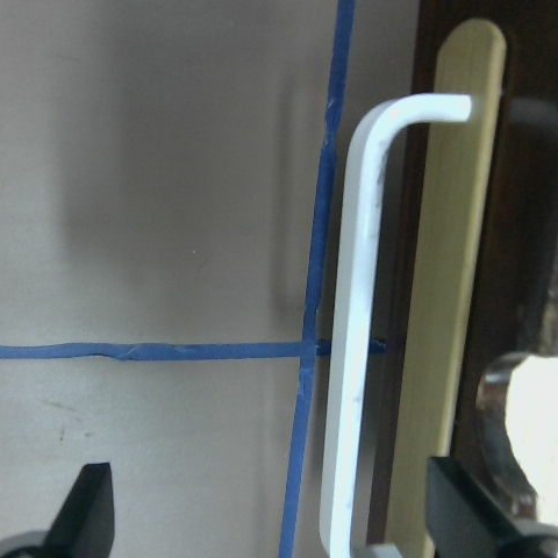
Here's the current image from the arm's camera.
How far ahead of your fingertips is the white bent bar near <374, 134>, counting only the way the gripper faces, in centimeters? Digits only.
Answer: 4.2
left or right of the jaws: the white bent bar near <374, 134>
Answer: right
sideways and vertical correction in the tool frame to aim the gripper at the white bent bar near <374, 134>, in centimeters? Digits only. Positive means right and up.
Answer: 4.0, 10.5
